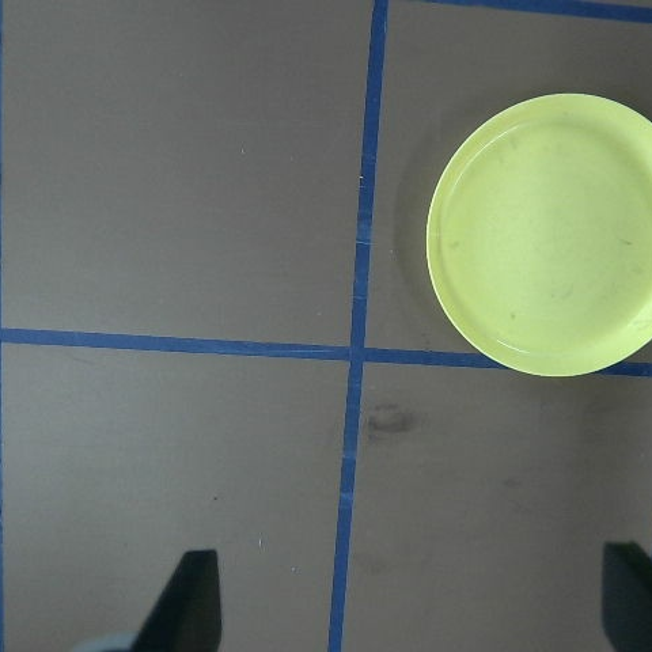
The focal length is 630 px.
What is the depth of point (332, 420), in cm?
44.1
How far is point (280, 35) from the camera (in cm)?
40.2
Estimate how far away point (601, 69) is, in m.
0.417
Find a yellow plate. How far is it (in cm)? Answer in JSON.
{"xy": [563, 241], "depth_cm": 43.0}
